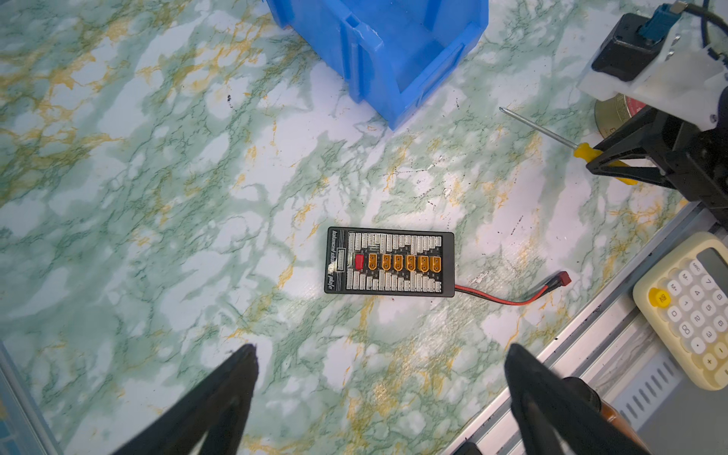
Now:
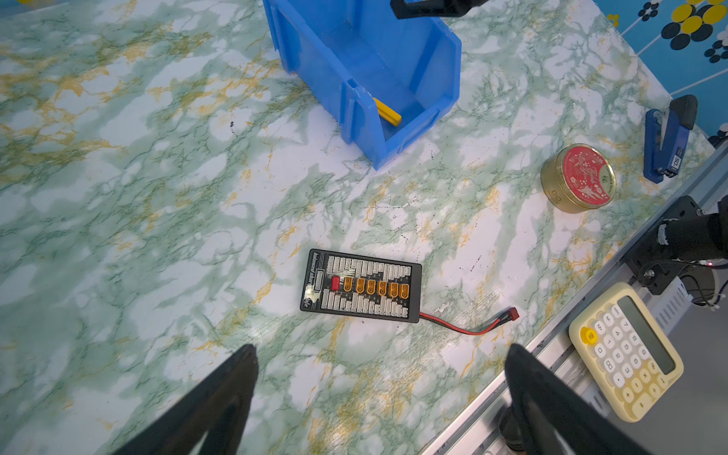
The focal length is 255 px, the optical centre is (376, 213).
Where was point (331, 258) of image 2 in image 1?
[352, 235]
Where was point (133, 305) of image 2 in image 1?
[161, 299]
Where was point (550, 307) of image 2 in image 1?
[609, 267]
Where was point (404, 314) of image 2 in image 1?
[437, 288]
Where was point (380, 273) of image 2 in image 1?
[407, 246]
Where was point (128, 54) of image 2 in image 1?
[110, 34]
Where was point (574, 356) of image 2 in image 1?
[638, 321]
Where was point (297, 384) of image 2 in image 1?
[331, 365]
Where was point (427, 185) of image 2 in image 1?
[453, 141]
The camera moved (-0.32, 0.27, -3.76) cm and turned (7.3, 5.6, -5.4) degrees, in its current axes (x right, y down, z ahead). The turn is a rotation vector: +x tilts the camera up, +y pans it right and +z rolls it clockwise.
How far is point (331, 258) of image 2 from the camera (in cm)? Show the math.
Same point in image 1: (352, 235)
Lens distortion: small
Without the rotation = (352, 235) rotated by (-7.3, -5.6, 5.4) degrees = (322, 265)
Shift in x = 322 - 331 = -9 px, too small to triangulate
Depth by eye: about 31.5 cm
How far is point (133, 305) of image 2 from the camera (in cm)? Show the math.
Same point in image 1: (161, 299)
Lens distortion: small
Without the rotation = (161, 299) rotated by (-7.3, -5.6, 5.4) degrees = (91, 322)
Shift in x = 91 - 133 = -42 px
Pixels from centre = 91 - 376 = -285 px
Depth = (focal length * move right - pixels from centre * move ahead) / shift = (255 * (-0.32) - (-285) * (-3.76)) / (-42) = (-81.6 - 1071.6) / (-42) = -1153.2 / (-42) = 27.5 cm
